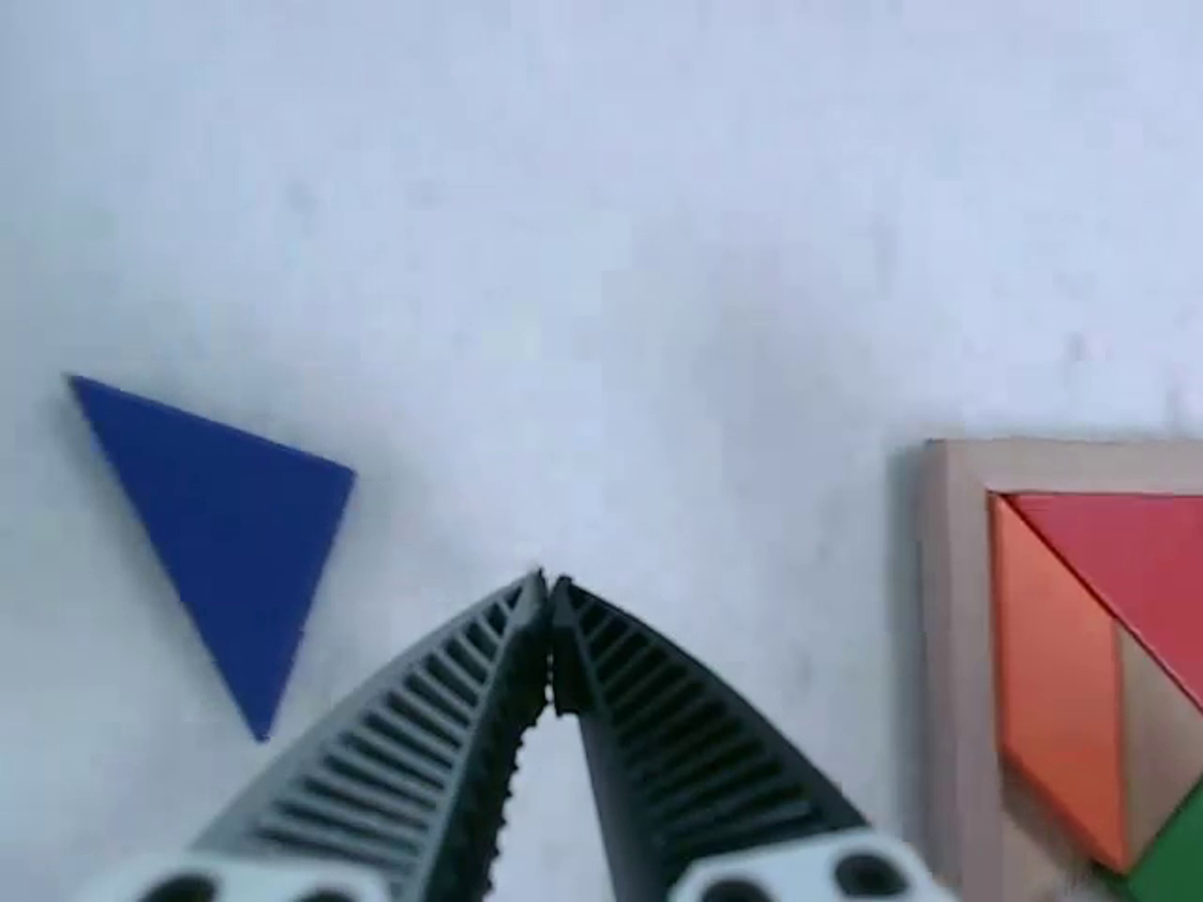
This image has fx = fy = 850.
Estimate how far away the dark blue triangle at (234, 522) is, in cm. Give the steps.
Real size ≈ 3.1 cm
Edges: (160, 562), (341, 466)
Size in the image = √((341 − 160)² + (562 − 466)²) = 205 px
Depth = focal length × real size ÷ size in the image = 850 × 3.1 ÷ 205 = 12.9 cm
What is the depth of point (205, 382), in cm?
14.4
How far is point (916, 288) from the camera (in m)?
0.166
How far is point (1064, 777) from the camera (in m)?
0.158
